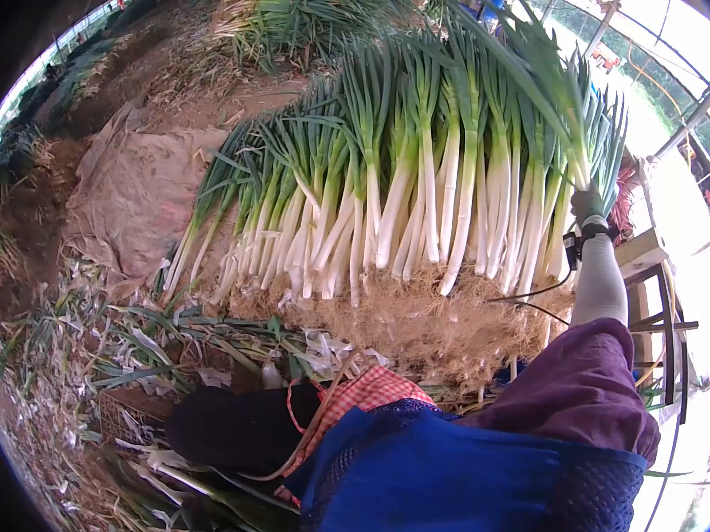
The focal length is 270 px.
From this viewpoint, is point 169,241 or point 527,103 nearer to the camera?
point 527,103

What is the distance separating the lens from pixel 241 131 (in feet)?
3.803

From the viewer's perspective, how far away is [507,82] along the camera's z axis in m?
0.521

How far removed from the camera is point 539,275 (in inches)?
20.81

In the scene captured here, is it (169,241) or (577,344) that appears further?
(169,241)

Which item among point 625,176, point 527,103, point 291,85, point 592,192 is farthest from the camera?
point 291,85

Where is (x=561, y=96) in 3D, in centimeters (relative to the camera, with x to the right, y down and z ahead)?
(44.4, -38.7, 38.3)

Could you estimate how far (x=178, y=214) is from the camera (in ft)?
3.217

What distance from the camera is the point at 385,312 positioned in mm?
635

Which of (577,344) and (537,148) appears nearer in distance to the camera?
(577,344)

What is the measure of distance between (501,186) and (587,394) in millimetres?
498

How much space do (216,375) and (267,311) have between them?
1.063 ft

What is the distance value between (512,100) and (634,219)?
110.2cm

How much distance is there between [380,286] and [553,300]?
39.3 centimetres

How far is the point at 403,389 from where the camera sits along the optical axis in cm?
47.4

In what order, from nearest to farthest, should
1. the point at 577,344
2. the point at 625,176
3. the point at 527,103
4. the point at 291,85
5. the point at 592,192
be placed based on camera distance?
the point at 577,344, the point at 592,192, the point at 527,103, the point at 625,176, the point at 291,85

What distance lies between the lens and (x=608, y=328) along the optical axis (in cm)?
19.5

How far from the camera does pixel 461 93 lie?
1.673 ft

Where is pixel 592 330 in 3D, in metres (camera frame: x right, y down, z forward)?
(0.255, 0.069, 0.204)

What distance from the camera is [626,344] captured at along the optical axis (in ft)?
0.584

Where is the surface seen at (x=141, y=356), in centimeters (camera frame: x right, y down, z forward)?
(-80.3, 32.2, 73.8)

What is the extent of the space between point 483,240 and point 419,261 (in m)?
0.142

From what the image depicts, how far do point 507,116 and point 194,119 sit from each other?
60.05 inches
